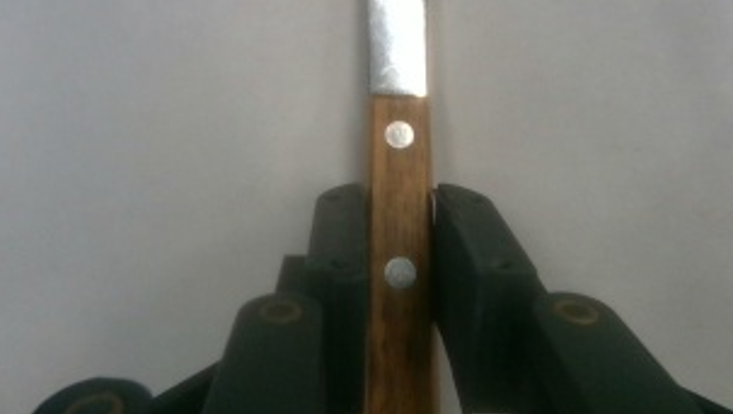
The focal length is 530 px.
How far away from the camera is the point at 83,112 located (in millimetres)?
116

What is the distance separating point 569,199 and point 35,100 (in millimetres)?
123

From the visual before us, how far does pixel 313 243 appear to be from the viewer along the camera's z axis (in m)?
0.08

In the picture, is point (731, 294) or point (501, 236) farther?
point (731, 294)

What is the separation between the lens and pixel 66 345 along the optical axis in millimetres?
111

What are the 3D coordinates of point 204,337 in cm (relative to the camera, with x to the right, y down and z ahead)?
(-3.5, 2.8, 11.3)

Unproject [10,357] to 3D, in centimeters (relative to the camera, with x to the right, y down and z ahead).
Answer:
(-7.5, 3.2, 11.0)

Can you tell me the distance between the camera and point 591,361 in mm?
59

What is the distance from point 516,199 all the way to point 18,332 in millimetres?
112

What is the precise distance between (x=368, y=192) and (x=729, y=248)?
8.7 cm

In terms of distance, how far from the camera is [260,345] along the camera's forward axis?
61 mm

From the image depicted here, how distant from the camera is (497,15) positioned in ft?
0.41

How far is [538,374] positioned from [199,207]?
0.259 feet

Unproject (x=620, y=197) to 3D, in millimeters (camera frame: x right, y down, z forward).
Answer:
(58, -2, 121)

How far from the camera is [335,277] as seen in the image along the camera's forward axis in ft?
0.23

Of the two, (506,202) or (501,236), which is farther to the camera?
(506,202)

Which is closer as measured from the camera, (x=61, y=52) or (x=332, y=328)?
(x=332, y=328)

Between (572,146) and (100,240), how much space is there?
0.11 meters

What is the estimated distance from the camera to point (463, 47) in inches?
4.83

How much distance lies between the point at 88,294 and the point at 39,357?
16 mm

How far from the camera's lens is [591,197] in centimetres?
12.1
